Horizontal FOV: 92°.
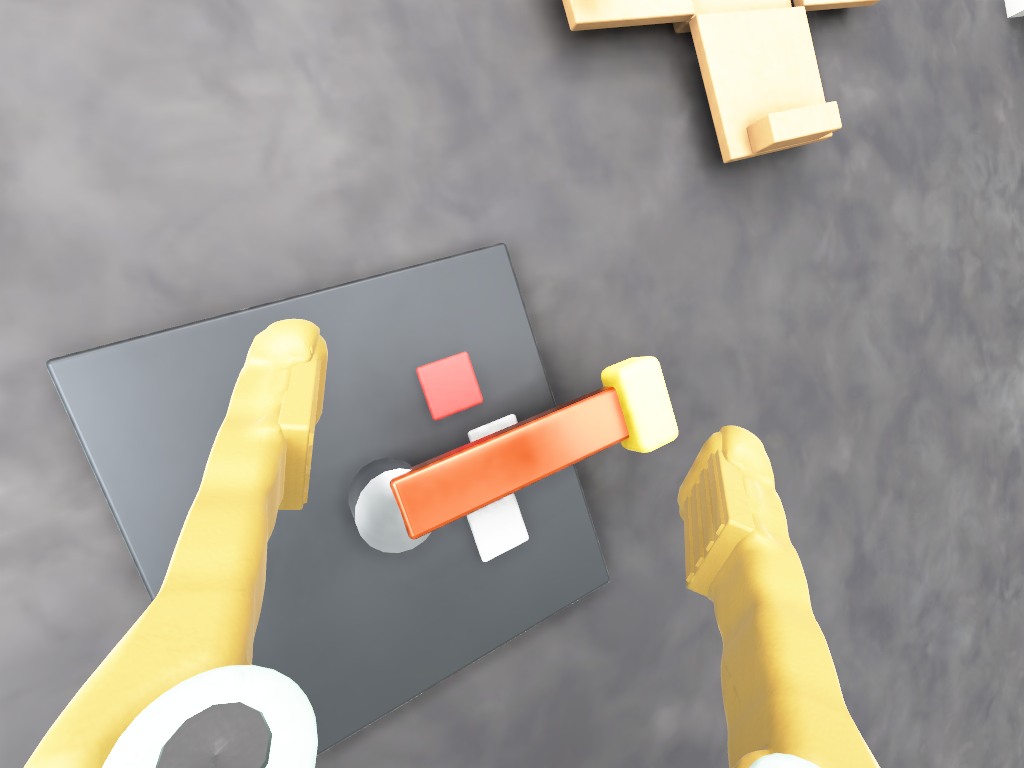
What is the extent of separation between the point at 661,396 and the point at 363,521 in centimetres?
11.8

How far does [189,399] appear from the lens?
0.535ft

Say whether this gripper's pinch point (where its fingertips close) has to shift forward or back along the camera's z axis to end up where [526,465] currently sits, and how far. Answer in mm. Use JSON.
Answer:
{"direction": "forward", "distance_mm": 43}

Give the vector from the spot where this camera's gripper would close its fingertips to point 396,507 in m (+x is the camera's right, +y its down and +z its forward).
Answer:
(-0.039, 0.031, 0.026)

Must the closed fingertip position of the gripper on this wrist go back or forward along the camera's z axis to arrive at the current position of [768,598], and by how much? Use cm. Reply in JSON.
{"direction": "back", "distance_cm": 4.7}

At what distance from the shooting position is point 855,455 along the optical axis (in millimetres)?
312

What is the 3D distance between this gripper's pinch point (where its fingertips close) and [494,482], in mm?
46

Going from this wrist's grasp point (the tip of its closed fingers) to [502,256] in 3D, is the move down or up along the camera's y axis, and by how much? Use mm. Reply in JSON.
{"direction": "up", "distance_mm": 63}

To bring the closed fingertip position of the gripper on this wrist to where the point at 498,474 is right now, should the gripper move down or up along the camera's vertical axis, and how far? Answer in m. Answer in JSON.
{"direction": "down", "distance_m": 0.022}

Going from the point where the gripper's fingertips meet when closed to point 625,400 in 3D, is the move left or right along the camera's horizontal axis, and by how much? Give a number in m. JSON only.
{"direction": "right", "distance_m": 0.043}

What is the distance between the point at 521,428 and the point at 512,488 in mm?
22

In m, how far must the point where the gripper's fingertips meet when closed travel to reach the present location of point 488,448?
0.041

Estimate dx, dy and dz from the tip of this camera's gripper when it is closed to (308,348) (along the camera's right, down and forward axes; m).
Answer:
(-0.048, -0.018, -0.023)

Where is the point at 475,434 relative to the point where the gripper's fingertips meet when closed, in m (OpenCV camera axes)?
(-0.016, 0.011, 0.063)

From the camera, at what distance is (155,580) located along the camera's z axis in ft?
0.523

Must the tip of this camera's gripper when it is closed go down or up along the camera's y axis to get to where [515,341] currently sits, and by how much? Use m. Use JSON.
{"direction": "up", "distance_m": 0.027}

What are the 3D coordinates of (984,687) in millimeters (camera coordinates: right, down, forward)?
(353, 227, 369)

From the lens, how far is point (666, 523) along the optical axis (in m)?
0.254

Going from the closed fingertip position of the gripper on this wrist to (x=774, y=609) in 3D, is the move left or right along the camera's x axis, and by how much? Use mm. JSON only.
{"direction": "right", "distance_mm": 44}

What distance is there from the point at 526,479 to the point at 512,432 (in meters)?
0.018
